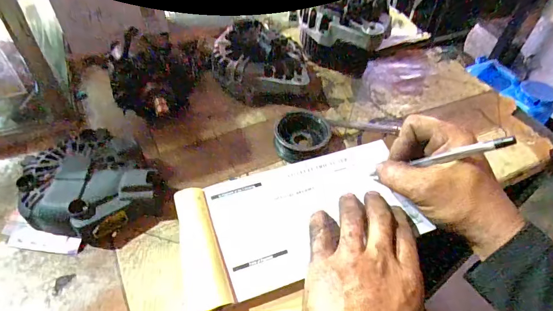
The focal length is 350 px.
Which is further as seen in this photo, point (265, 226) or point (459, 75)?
point (459, 75)

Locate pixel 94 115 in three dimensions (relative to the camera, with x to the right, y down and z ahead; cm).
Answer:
(-22.6, -5.0, 42.9)

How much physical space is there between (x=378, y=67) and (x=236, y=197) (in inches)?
12.31

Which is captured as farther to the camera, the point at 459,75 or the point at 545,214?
the point at 545,214

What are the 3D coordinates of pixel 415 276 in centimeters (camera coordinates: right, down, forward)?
(10.7, 9.3, 26.6)

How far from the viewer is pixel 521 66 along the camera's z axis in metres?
1.48

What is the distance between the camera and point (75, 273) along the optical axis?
295 millimetres

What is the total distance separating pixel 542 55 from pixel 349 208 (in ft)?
5.14

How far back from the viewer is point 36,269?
0.969ft

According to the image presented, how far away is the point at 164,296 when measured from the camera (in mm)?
289

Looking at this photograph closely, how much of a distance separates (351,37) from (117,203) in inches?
12.75

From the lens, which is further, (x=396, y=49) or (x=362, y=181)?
(x=396, y=49)

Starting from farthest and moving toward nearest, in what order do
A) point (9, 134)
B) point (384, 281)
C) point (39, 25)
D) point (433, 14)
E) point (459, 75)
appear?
point (433, 14)
point (459, 75)
point (39, 25)
point (9, 134)
point (384, 281)

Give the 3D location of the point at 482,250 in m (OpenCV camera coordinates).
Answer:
(0.174, 0.081, 0.293)

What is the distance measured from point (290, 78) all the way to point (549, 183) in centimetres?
156.0

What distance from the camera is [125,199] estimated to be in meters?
0.31

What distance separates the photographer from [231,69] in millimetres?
431

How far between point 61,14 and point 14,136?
17.6 centimetres

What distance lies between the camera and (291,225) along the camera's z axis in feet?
1.07

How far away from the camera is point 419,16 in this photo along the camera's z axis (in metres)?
1.78

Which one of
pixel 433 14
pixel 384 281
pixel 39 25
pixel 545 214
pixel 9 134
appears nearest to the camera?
pixel 384 281

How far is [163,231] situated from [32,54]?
208 mm

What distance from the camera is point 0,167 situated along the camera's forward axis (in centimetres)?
36.7
